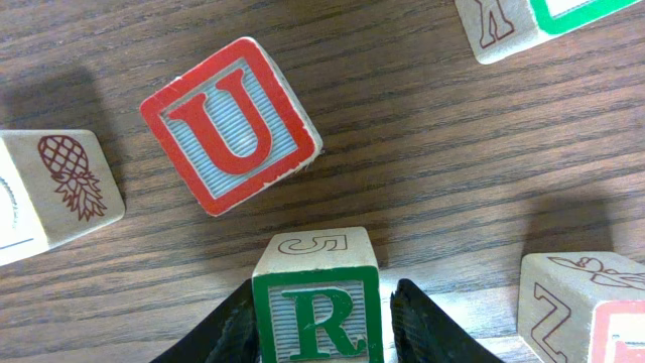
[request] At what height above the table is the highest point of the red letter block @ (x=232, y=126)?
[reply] Approximately 3.1 centimeters
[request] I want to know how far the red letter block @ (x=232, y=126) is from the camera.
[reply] Approximately 7.0 centimeters
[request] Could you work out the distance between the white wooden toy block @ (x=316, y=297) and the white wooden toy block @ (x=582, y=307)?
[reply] Approximately 6.6 centimeters
